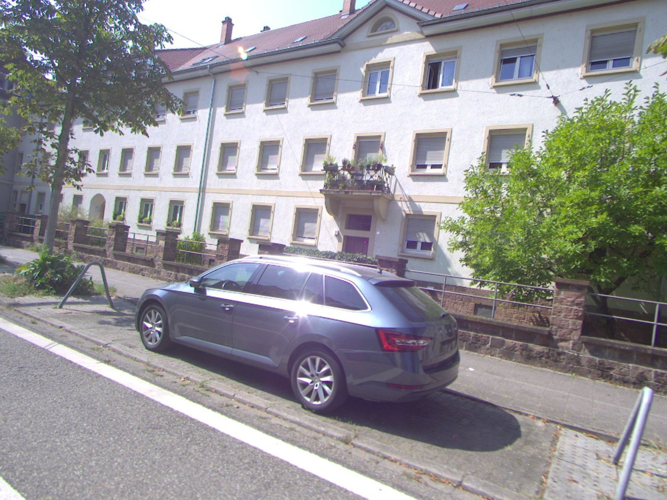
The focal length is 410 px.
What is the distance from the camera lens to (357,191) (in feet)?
51.3

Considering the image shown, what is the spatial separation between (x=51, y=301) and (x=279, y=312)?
633 cm

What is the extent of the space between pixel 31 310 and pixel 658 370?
10625 mm

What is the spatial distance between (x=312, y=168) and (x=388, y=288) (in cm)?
1478

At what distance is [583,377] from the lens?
6.82 m

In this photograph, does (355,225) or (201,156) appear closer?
(355,225)

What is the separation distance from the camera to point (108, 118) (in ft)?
35.9

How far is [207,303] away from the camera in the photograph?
5195 millimetres

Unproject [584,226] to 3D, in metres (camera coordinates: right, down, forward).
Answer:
(4.98, -0.46, 8.00)

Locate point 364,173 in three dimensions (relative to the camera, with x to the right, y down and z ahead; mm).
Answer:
(1304, -3024, 16874)

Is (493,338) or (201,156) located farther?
(201,156)

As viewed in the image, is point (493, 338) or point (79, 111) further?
point (79, 111)

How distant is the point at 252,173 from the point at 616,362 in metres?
16.9

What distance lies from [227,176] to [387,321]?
18.6 metres

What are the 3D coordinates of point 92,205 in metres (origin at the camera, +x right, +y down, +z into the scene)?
(-16.07, -2.87, 28.17)

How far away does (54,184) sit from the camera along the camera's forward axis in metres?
9.39

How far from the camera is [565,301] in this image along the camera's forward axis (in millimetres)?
7172

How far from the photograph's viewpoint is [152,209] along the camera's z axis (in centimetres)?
2414

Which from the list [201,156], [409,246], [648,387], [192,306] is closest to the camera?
[192,306]

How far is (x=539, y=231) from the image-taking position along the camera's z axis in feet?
33.7

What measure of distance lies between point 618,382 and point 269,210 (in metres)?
15.5

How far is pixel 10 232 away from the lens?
20269 millimetres

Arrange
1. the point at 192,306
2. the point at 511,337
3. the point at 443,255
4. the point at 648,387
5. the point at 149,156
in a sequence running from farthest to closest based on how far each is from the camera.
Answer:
1. the point at 149,156
2. the point at 443,255
3. the point at 511,337
4. the point at 648,387
5. the point at 192,306
